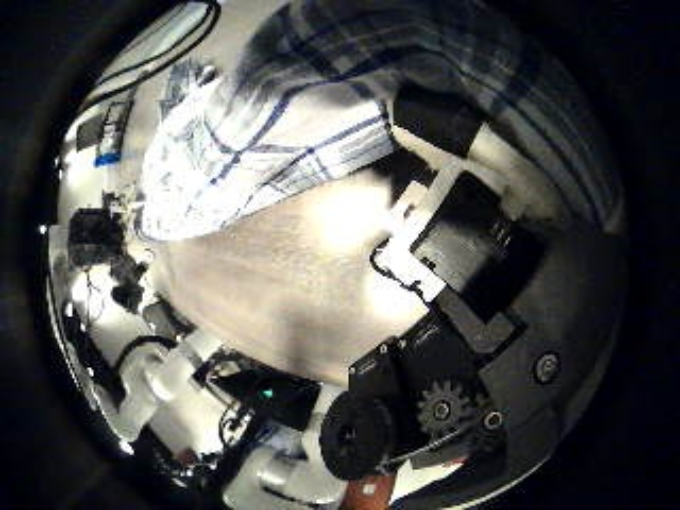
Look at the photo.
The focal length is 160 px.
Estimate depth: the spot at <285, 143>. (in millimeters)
100 mm
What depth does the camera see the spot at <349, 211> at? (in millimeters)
132 mm
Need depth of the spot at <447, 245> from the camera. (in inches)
4.7 in
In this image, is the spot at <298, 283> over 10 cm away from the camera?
yes
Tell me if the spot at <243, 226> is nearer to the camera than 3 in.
no
